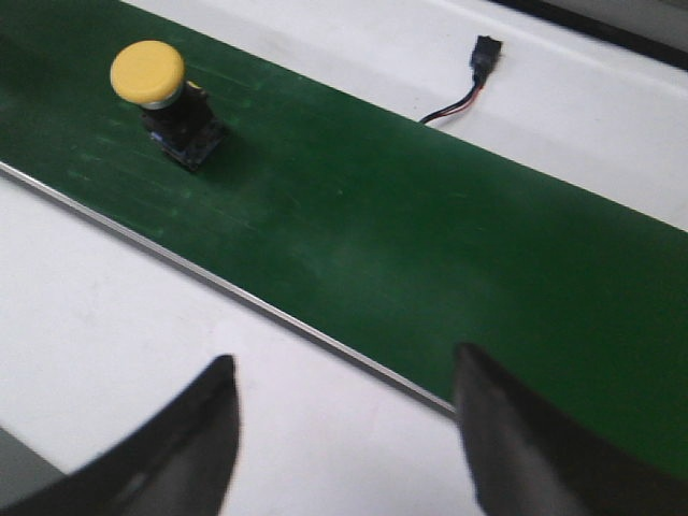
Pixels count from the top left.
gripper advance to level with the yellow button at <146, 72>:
16.9 cm.
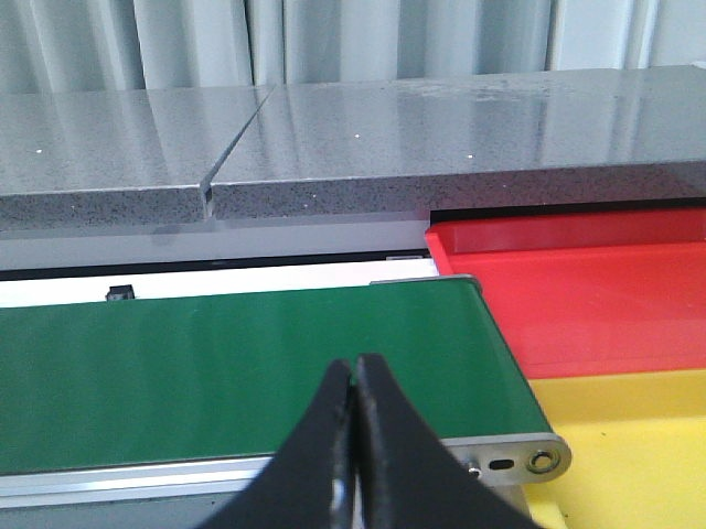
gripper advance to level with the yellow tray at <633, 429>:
16.9 cm.
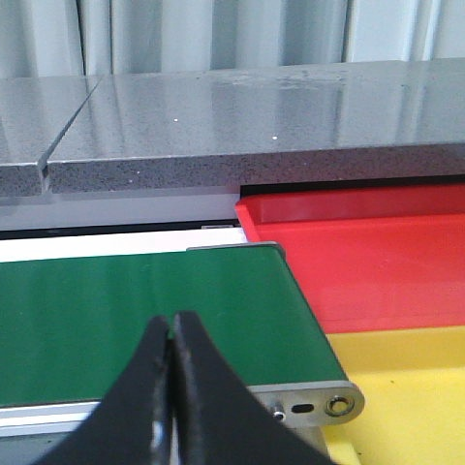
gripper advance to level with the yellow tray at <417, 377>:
16.9 cm.
